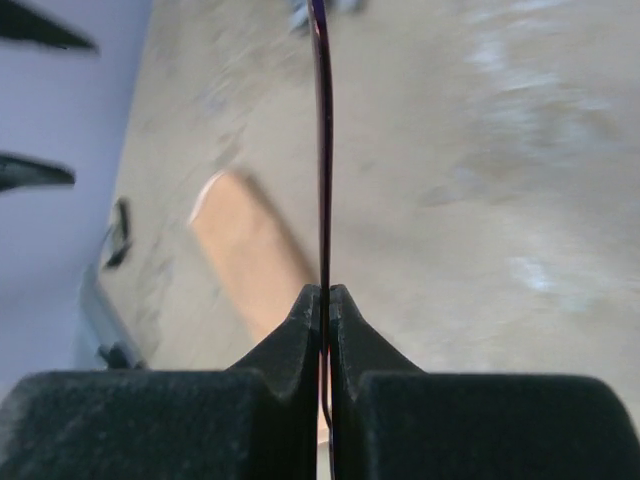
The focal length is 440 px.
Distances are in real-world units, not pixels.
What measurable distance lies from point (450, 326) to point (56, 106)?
2.076 ft

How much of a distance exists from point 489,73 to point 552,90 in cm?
4.0

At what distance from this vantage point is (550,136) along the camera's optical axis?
231mm

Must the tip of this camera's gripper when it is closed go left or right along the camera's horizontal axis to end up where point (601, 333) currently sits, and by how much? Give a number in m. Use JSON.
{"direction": "right", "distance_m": 0.139}

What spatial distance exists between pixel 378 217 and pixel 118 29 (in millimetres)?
541

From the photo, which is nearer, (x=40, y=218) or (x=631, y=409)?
(x=631, y=409)

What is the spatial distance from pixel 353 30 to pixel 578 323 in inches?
10.24

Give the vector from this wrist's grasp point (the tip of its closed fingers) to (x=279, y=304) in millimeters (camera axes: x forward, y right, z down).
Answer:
(196, -34, 34)

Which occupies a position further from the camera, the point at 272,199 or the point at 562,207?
the point at 272,199

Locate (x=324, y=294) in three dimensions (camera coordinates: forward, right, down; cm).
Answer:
(13.1, 0.1, 1.6)

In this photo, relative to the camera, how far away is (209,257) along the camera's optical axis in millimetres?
444

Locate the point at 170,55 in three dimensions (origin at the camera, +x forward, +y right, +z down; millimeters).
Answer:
(563, -192, -237)

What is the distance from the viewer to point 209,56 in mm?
490

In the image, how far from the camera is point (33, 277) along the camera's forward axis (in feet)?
2.371

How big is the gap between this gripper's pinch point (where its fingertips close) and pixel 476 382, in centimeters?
11.7

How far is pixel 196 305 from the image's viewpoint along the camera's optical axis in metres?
0.496

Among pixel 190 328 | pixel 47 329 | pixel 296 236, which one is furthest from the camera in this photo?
pixel 47 329

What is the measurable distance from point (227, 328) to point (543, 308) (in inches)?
12.29

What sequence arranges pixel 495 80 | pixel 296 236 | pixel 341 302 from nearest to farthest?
pixel 341 302 < pixel 495 80 < pixel 296 236

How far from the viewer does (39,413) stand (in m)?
0.032

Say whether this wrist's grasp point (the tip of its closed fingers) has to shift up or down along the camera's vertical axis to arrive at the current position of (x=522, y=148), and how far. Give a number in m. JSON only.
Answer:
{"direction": "up", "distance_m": 0.069}

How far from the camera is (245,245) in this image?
385 mm

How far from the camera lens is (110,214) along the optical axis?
69.9 centimetres

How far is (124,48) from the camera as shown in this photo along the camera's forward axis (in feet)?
2.122

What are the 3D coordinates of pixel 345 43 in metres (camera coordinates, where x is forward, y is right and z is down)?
(0.342, 0.020, -0.154)

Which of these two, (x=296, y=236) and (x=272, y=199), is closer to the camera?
(x=296, y=236)

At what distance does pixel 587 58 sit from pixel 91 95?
0.651 metres
